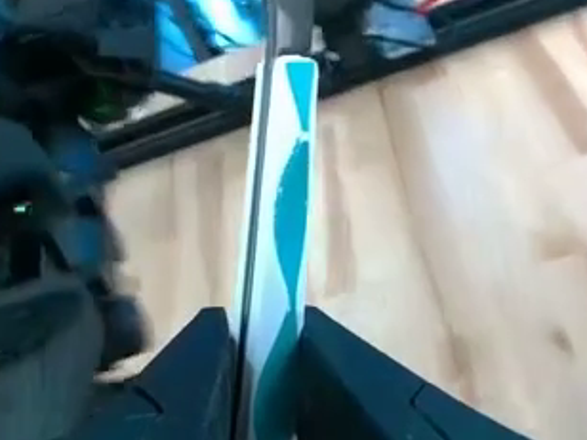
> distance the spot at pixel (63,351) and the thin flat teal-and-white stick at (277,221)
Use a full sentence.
In the real scene, the spot at pixel (63,351) and the thin flat teal-and-white stick at (277,221) are separated by 9.7 centimeters, point to point.
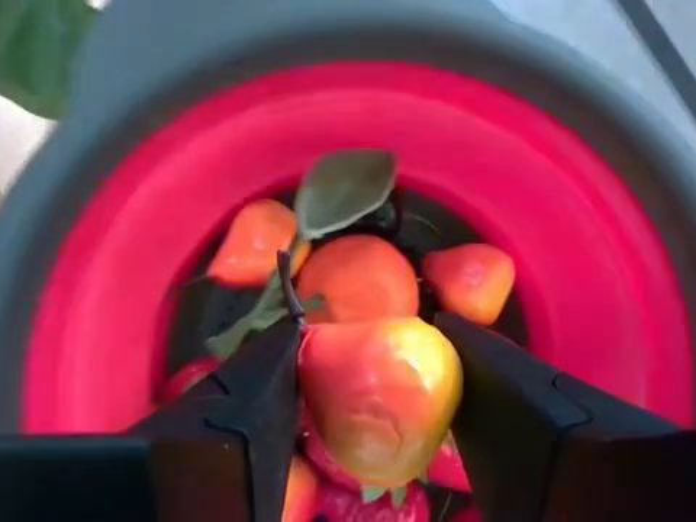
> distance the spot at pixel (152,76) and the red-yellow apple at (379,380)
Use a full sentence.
In the real scene, the spot at pixel (152,76) and the red-yellow apple at (379,380) are separated by 8.7 centimeters, point to point.
